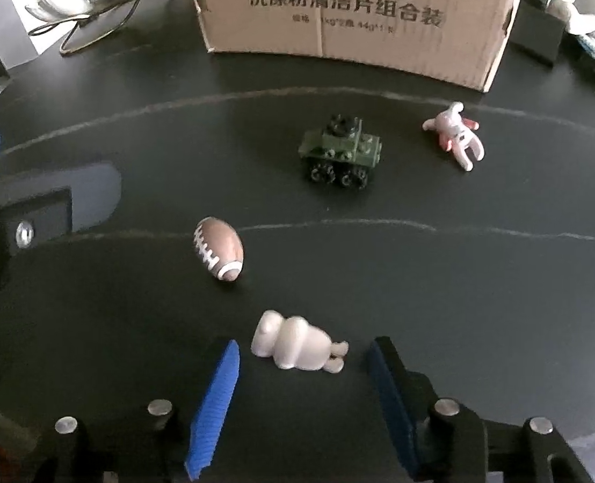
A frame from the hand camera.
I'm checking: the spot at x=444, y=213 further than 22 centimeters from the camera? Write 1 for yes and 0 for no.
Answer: 0
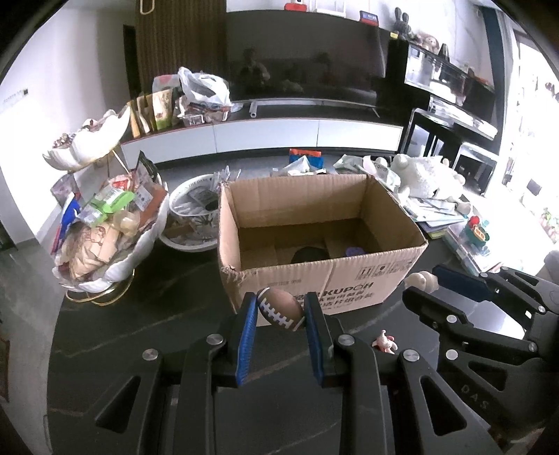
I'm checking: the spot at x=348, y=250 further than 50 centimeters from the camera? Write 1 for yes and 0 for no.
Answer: 0
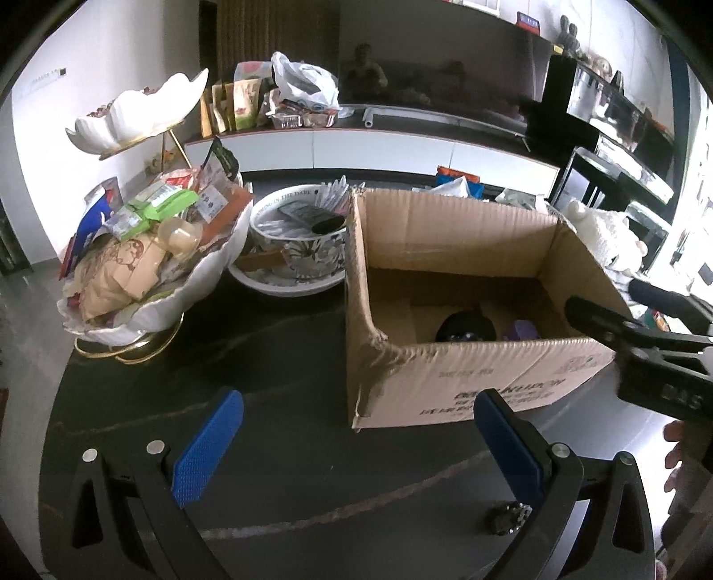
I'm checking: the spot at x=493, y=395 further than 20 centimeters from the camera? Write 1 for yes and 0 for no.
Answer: 0
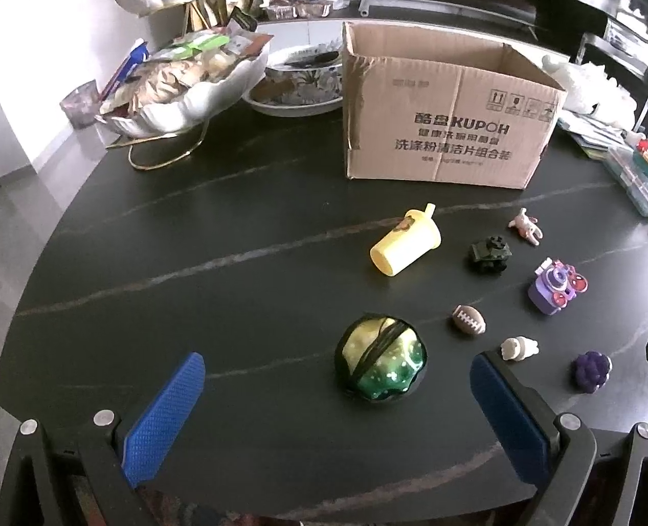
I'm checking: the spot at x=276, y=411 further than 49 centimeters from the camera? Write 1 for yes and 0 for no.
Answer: 0
